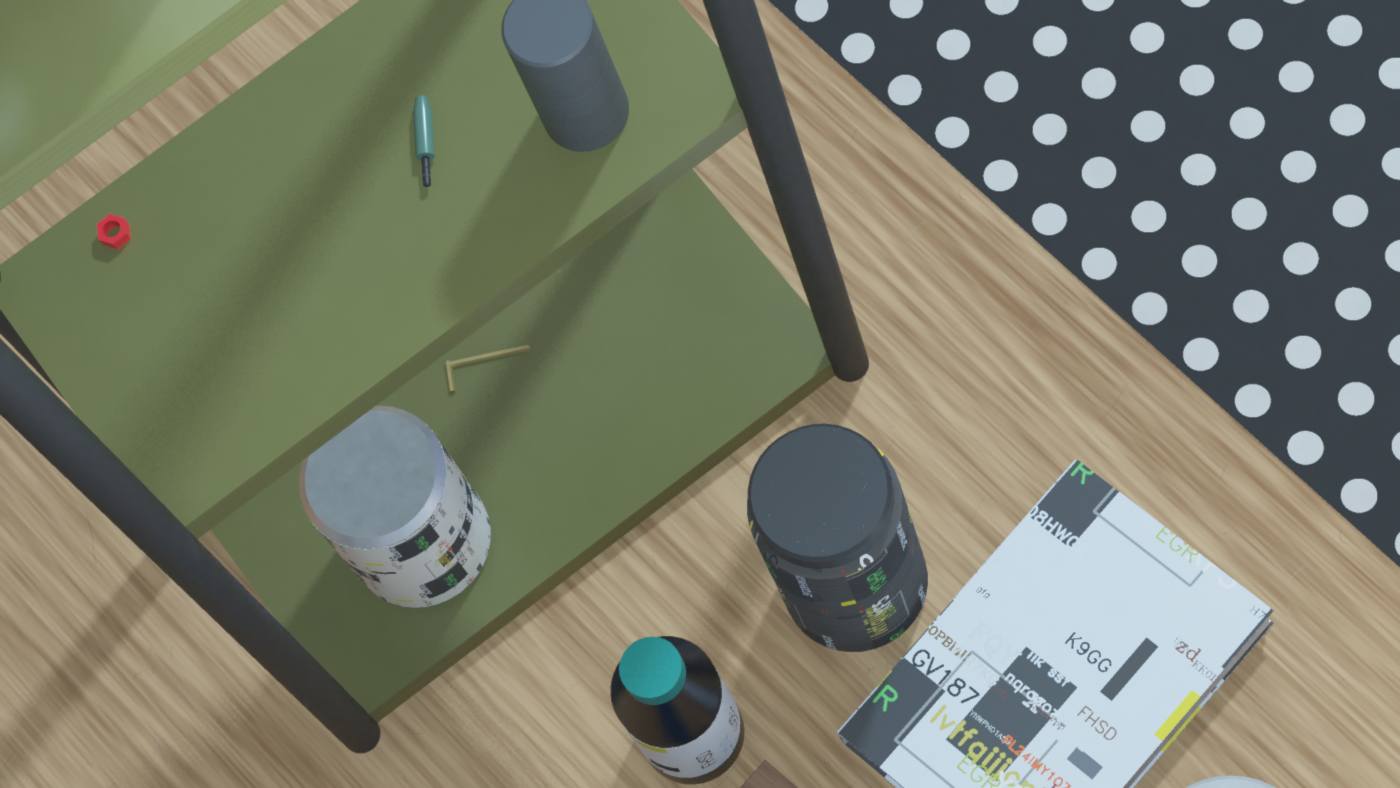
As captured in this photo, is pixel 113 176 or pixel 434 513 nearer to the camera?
pixel 434 513

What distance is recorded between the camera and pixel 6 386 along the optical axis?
4.053 feet

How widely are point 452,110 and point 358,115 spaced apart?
43 mm

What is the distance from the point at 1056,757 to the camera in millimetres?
1655

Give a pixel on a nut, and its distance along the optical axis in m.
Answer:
(109, 224), 1.486 m

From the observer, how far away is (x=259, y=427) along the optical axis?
1.445 m

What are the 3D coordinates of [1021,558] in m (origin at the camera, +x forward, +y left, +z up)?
(1.692, -0.161, -0.083)

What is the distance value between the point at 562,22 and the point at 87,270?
0.253m

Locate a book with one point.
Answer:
(1062,654)

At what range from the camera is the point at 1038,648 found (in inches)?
65.95

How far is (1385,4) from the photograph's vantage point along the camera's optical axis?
2.461 meters

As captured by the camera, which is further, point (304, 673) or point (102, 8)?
point (304, 673)

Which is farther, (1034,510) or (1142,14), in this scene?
(1142,14)

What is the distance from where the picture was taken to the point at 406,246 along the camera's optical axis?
1.463 metres

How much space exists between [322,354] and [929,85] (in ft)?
3.662

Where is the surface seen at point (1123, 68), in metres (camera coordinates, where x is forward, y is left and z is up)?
(2.476, -0.311, 0.239)

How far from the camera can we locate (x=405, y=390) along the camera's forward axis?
1.783 meters

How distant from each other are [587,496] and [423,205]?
1.033ft

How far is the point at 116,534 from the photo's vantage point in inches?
70.90
